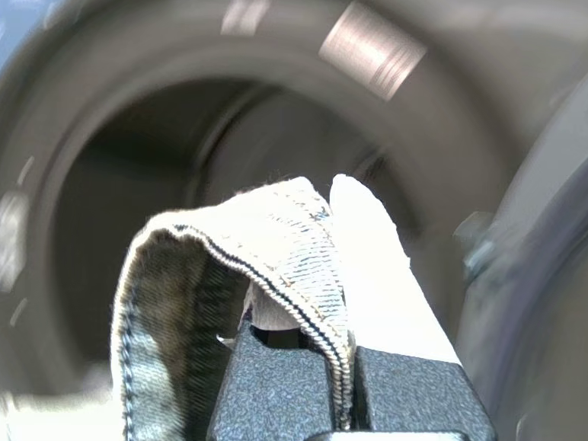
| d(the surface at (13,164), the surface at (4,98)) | 7.0 cm. |
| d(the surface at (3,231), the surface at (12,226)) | 1.2 cm. |
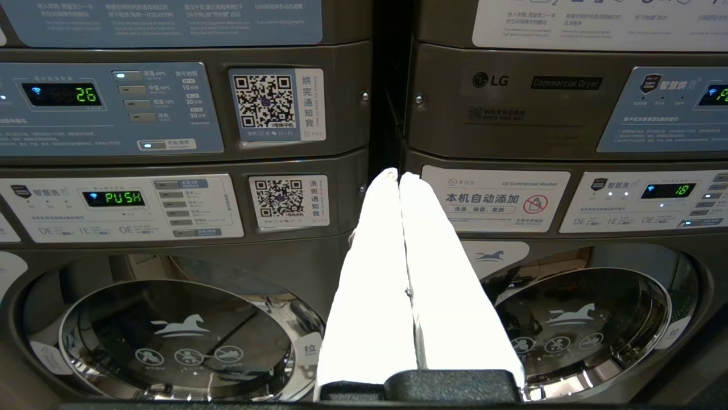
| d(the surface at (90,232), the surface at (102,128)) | 17.1 cm. |
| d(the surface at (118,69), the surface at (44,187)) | 20.4 cm. |
